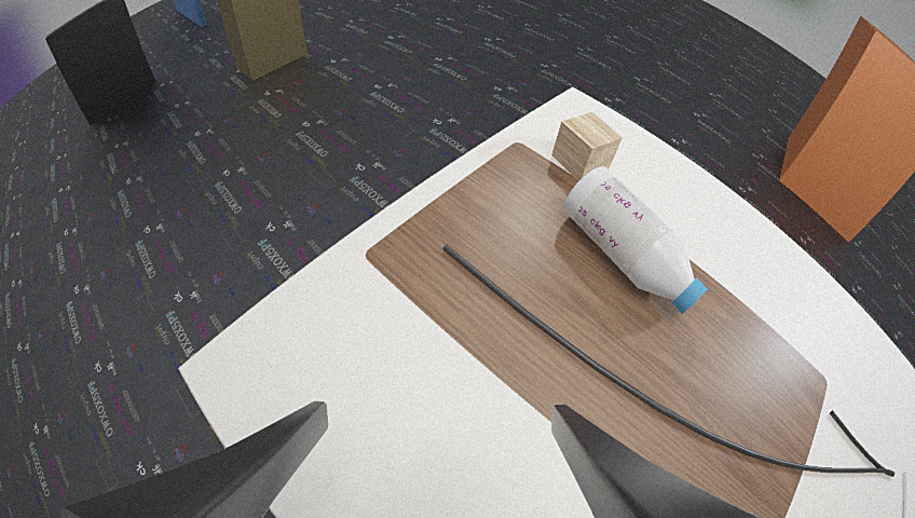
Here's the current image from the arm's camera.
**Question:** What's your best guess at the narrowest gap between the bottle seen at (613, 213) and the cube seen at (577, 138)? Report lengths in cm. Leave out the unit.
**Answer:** 2.6

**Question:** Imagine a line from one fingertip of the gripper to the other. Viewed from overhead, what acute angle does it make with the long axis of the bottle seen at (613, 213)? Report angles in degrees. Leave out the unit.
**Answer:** 56

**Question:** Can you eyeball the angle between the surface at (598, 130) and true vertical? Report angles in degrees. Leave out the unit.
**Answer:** 90

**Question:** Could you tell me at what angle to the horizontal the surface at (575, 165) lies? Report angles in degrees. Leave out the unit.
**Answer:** 90

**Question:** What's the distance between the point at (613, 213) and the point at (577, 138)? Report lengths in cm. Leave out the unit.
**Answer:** 9.9

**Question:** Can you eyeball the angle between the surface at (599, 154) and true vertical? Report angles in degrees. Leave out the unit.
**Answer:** 0

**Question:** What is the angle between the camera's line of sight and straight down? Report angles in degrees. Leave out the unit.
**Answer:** 34

